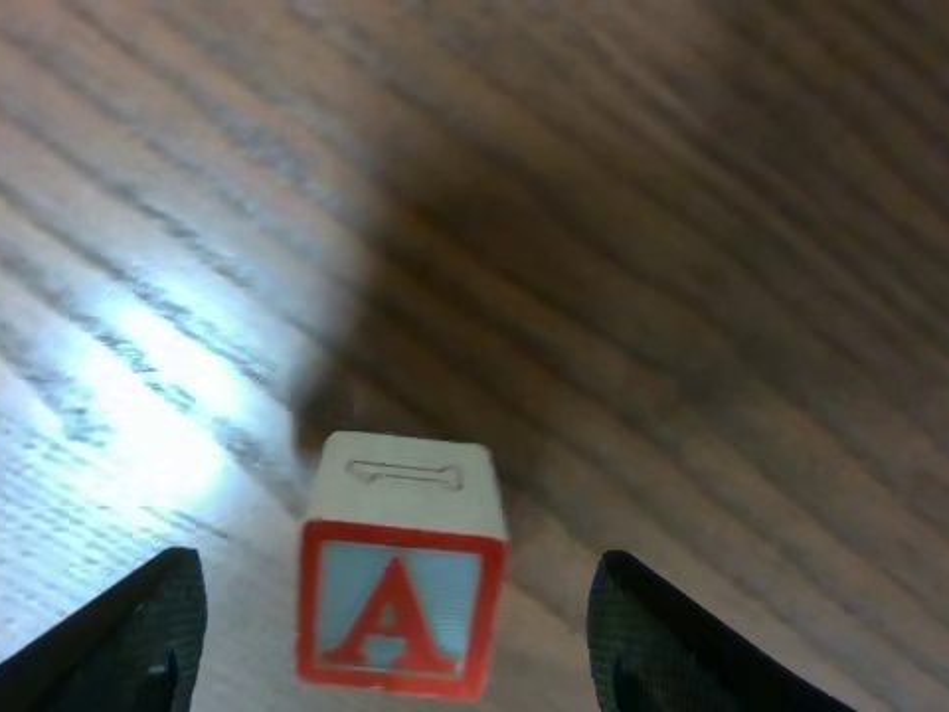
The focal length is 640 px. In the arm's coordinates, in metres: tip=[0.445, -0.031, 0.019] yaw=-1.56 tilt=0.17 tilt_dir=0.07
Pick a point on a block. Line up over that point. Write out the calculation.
Block: pixel (404, 586)
Where the gripper would land: (384, 583)
Gap right in the image ≈ 0.002 m
Gap up in the image ≈ 0.001 m
Image right, in the arm's axes = (cos(yaw), sin(yaw)) = (cos(-1.56), sin(-1.56)) = (0.011, -1.000)
Image up, in the arm's axes = (-sin(yaw), cos(yaw)) = (1.000, 0.011)
Move = gap right × image right + gap up × image up = 0.002 × (0.011, -1.000) + 0.001 × (1.000, 0.011) = (0.001, -0.002) m
Target = tip + move = (0.445, -0.031) + (0.001, -0.002) = (0.446, -0.033) m
Length of the move = √(0.001² + (-0.002)²) = 0.002 m
Already lined up (within 0.02 m)? 0.002 < 0.02, so yes
